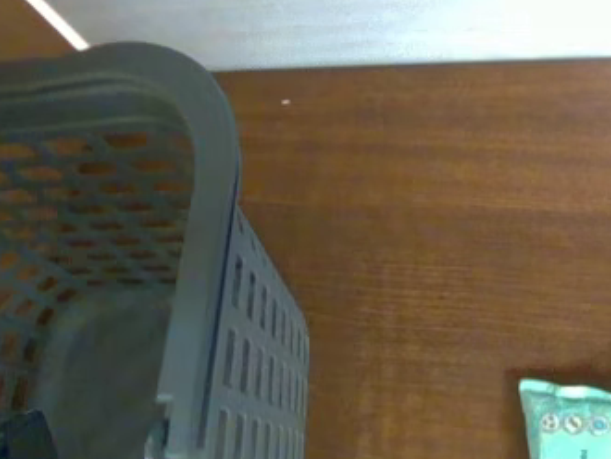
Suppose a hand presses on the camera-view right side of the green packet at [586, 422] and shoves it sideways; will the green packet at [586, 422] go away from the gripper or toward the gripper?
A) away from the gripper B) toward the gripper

B) toward the gripper

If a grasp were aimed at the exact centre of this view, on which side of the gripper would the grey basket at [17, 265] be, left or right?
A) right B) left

B) left

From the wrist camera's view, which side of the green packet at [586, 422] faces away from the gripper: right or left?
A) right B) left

A) right

